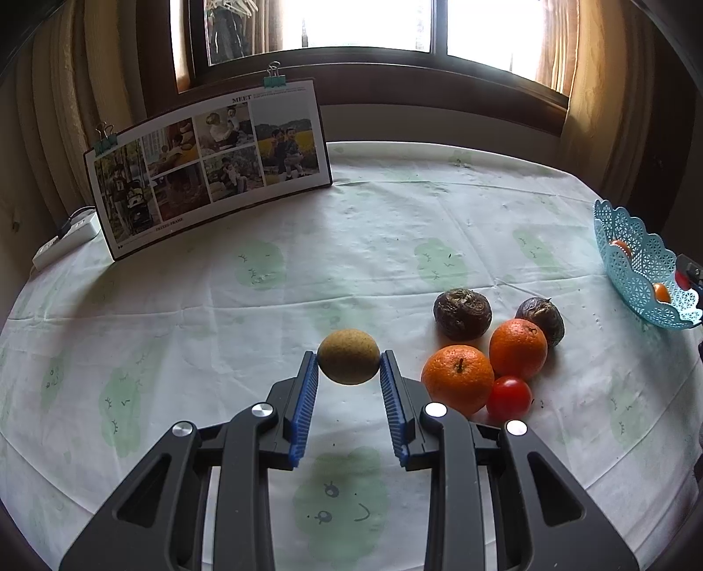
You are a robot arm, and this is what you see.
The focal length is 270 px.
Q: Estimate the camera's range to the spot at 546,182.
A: The spot at 546,182 has a depth from the camera of 15.0 in.
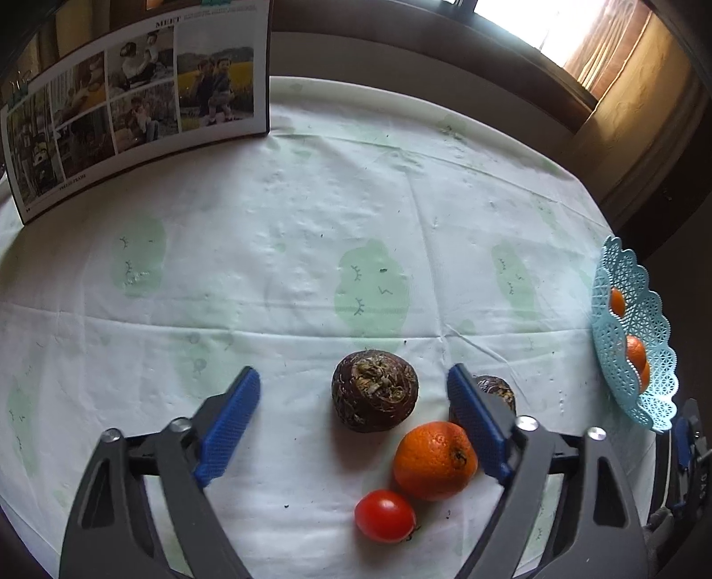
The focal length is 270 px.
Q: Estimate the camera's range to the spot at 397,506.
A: The spot at 397,506 has a depth from the camera of 3.4 in.
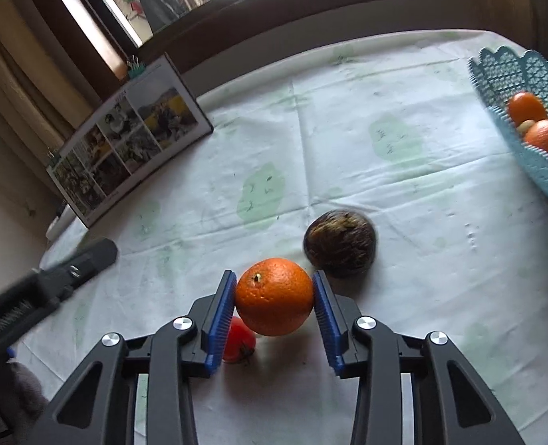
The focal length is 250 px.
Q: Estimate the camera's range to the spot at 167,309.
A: The spot at 167,309 has a depth from the camera of 6.8 in.
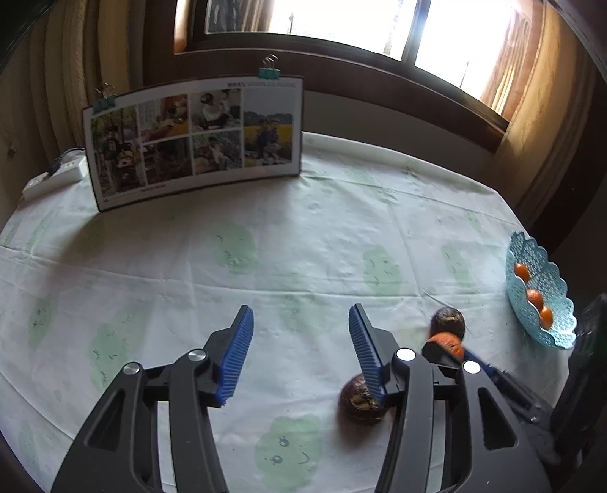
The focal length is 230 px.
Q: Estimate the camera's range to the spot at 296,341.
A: The spot at 296,341 has a depth from the camera of 6.9 in.
